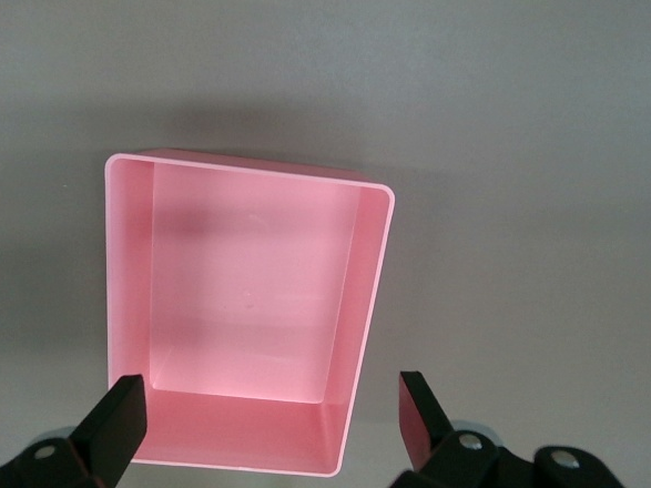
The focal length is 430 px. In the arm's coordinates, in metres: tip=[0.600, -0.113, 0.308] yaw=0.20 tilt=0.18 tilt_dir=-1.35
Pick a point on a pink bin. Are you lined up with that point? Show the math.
Pink bin: pixel (245, 261)
Spot straight below the gripper: (286, 194)
Gap right in the picture ≈ -0.047 m
Gap up in the picture ≈ -0.076 m
Picture right, in the arm's axes = (cos(yaw), sin(yaw)) = (cos(0.20), sin(0.20)) = (0.980, 0.199)
Picture up, in the arm's axes = (-sin(yaw), cos(yaw)) = (-0.199, 0.980)
Move = gap right × picture right + gap up × picture up = -0.047 × (0.980, 0.199) + (-0.076) × (-0.199, 0.980) = (-0.031, -0.084) m
Target = tip + move = (0.600, -0.113) + (-0.031, -0.084) = (0.569, -0.197) m
Distance to move = √((-0.031)² + (-0.084)²) = 0.090 m
Lined up (within 0.02 m)? 0.090 ≥ 0.02, so no
